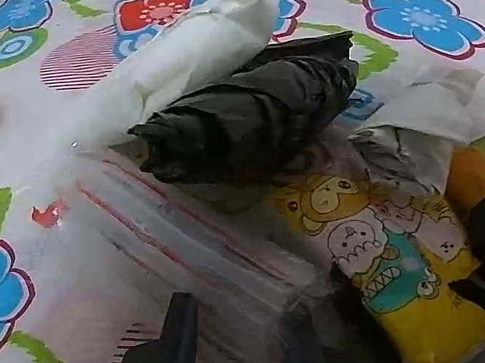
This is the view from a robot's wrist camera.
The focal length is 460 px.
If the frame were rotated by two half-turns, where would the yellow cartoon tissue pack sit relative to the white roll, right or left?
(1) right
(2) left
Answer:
1
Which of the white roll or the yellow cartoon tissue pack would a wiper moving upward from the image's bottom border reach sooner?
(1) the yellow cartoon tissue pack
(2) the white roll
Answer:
1
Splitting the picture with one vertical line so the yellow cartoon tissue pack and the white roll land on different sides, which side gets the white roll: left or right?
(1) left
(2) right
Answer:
1
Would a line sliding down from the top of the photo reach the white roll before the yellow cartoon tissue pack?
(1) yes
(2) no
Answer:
1
